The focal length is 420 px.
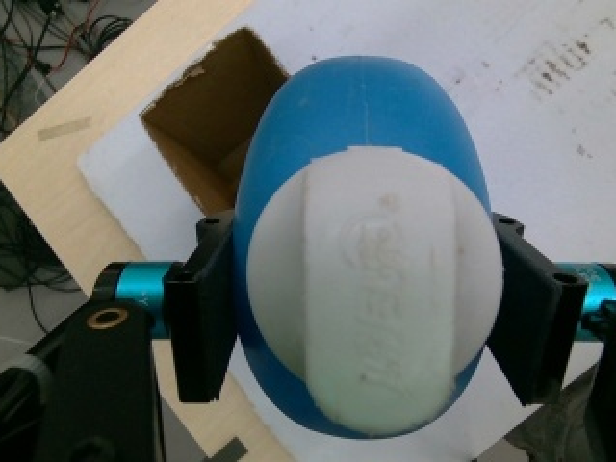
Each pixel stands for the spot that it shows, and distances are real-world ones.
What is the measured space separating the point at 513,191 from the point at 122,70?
1.468ft

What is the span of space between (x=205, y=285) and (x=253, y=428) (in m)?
0.419

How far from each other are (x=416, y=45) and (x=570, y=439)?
1.487ft

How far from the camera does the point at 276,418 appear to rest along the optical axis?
43.1 cm

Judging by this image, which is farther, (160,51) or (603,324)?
(160,51)

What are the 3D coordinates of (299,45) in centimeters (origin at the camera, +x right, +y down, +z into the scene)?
(-0.9, -19.6, 44.0)

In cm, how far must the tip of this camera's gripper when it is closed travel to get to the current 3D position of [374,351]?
5.6

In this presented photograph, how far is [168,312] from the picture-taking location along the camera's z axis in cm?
7.8

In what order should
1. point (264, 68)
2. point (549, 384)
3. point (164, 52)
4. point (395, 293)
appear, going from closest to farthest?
point (395, 293) → point (549, 384) → point (264, 68) → point (164, 52)

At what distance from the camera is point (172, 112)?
0.318 meters

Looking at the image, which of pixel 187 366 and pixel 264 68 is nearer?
pixel 187 366

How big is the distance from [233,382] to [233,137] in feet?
0.841

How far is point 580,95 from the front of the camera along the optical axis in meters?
0.402

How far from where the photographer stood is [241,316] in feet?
0.309

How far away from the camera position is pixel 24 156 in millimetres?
494

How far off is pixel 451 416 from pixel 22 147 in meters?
0.560

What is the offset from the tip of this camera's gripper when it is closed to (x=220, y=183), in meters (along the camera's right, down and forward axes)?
(-0.097, -0.053, 0.293)

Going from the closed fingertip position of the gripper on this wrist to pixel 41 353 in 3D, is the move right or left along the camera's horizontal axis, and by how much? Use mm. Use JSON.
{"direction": "left", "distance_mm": 57}

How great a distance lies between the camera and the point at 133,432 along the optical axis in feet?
0.164

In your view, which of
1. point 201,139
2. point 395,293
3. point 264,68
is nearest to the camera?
point 395,293

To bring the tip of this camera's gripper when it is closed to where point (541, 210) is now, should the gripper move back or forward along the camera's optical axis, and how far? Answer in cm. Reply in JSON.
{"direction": "forward", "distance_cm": 28.9}

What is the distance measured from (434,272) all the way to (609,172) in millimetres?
442

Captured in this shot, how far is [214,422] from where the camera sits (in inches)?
17.70

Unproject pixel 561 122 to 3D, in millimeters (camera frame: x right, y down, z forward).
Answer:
(250, -107, 404)

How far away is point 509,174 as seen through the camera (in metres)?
0.408

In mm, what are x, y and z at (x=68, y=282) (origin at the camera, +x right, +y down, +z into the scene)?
(-693, 148, 1219)

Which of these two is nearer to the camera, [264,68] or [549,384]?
[549,384]
